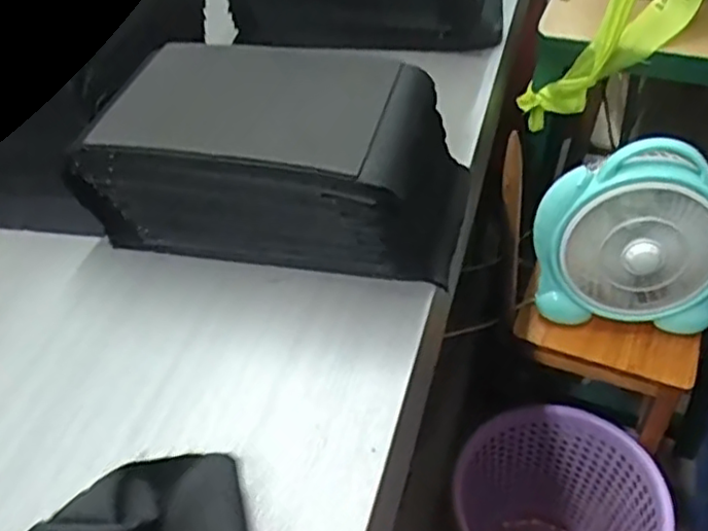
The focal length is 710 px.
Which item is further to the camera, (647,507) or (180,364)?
(647,507)

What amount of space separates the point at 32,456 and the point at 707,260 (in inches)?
28.39

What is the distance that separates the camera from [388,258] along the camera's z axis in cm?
54.6

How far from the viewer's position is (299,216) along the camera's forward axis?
1.764 ft

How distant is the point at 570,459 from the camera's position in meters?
1.039

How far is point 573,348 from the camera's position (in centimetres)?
88.4

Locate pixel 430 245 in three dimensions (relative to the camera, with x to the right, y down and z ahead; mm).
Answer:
(59, -16, 547)

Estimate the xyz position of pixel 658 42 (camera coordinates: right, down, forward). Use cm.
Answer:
(34.5, -25.3, 80.1)

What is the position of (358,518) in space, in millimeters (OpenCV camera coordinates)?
(3, 158, 442)

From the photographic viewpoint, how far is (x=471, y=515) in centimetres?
117.3

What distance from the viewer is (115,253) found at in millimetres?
617

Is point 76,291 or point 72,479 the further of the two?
point 76,291

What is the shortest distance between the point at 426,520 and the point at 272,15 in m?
0.725

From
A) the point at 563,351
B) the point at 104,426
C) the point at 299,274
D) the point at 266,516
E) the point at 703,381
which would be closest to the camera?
the point at 266,516

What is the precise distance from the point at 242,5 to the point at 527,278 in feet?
1.583

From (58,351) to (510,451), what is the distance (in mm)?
704

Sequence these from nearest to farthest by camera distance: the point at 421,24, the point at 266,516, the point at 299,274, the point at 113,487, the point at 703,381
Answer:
the point at 113,487 → the point at 266,516 → the point at 299,274 → the point at 421,24 → the point at 703,381

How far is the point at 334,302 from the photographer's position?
1.826 feet

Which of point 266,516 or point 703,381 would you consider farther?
point 703,381

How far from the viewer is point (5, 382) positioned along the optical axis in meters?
0.537

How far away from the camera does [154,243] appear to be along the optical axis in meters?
0.605

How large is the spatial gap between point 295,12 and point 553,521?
879 mm

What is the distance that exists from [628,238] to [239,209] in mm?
502
